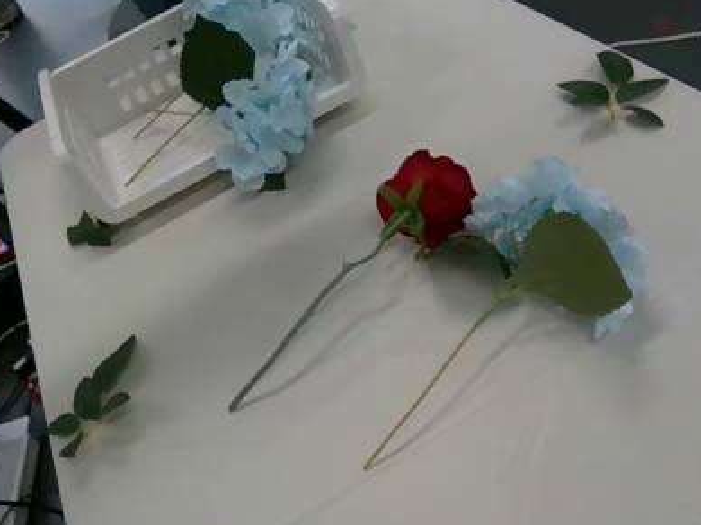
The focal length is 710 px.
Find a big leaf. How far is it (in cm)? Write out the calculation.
Pixel: (563, 258)
Opposite edges: (524, 241), (627, 287)
Apparent span = sqrt((627 - 524)**2 + (287 - 241)**2) = 113 px
Actual span ~ 8.6 cm
Distance = focal length * actual span / apparent span = 710 * 8.6 / 113 = 54.0 cm
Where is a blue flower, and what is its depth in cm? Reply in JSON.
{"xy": [509, 209], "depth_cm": 59.1}
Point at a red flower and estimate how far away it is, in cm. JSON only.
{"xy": [446, 193], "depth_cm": 63.3}
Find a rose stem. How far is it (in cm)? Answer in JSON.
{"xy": [390, 229], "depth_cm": 65.9}
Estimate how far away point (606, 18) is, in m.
2.121
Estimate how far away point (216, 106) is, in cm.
77.5
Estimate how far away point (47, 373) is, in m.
0.741
